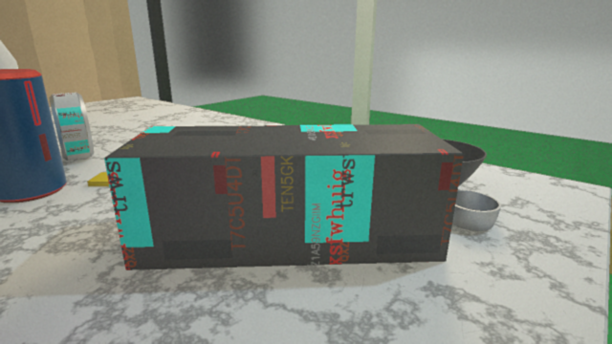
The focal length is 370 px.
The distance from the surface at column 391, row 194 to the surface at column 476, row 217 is 10.5 centimetres.
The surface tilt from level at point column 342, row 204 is 90 deg.
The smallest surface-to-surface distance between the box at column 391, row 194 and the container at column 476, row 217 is 2.6 centimetres.
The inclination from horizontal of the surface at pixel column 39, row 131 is 90 deg.
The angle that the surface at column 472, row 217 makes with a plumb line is 5 deg.
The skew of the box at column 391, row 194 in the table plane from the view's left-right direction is 3 deg.
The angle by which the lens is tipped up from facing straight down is 70 deg.
